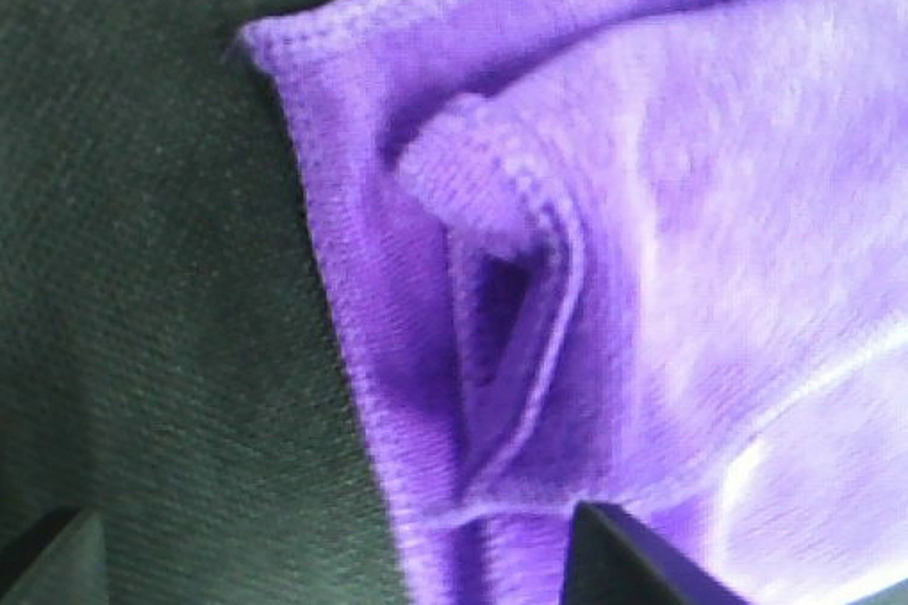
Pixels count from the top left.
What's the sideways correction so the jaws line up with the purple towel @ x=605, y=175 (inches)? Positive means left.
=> -1.7
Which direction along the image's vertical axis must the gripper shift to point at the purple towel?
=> up
